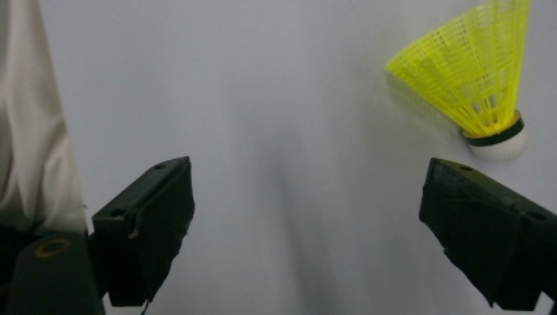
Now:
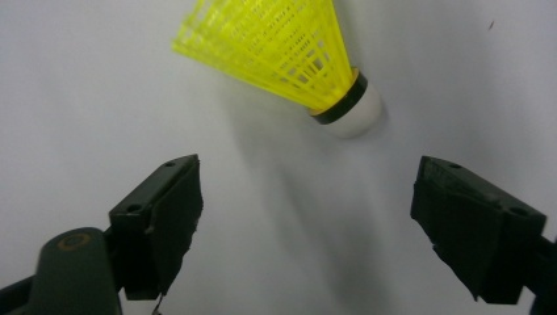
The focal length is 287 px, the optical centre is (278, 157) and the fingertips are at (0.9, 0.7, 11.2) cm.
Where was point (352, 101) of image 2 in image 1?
[505, 136]
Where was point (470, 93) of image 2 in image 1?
out of view
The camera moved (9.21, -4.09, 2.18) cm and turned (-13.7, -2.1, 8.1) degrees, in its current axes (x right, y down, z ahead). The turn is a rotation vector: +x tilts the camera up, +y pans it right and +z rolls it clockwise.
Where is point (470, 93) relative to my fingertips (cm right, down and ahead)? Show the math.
In image 1: out of view, so can't triangulate
Depth ~ 13.1 cm
Right of the camera = (x - centre x) * depth / focal length = (470 - 278) * 13.1 / 287 = 8.8 cm
Down from the camera = (y - centre y) * depth / focal length = (93 - 157) * 13.1 / 287 = -2.9 cm
From the fingertips = (right, down, depth) - fingertips = (8.8, -2.9, 13.1) - (0.9, 0.7, 11.2) = (7.9, -3.6, 1.9) cm
Would closing now pinch that exact spot? no
